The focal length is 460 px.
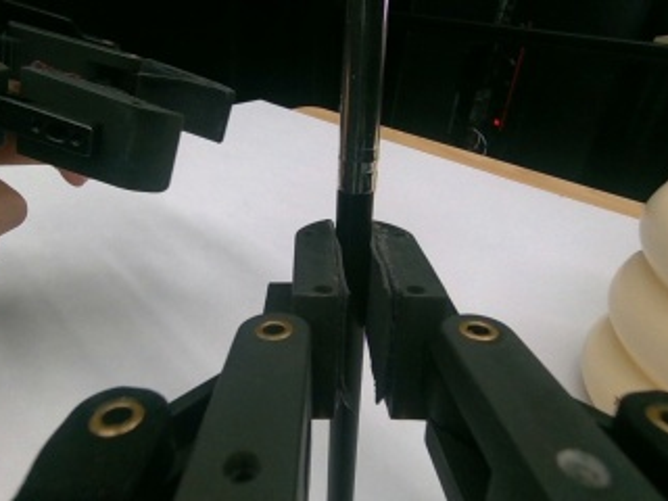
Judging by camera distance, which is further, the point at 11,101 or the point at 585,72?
the point at 585,72

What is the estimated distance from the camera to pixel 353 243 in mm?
91

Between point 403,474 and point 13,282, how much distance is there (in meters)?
0.229

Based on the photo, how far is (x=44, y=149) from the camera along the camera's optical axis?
114mm

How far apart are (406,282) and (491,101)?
2.038 metres

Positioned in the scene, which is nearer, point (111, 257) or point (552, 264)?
point (111, 257)

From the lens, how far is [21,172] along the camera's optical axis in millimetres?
371

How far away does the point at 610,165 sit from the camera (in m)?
1.601

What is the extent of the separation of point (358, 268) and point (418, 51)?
1.464 m

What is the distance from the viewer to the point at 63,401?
7.15 inches

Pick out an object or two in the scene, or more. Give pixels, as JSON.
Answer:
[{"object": "silver band", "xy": [362, 105]}]

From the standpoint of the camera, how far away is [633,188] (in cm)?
161.6

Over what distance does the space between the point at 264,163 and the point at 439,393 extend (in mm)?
368

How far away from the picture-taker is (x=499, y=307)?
0.836 ft

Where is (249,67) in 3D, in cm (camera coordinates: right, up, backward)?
(-26.3, 56.8, -139.6)

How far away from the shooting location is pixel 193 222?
31.6cm

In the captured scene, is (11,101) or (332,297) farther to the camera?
(11,101)

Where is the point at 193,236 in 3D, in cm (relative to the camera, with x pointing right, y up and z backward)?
(-9.4, 0.9, -30.0)
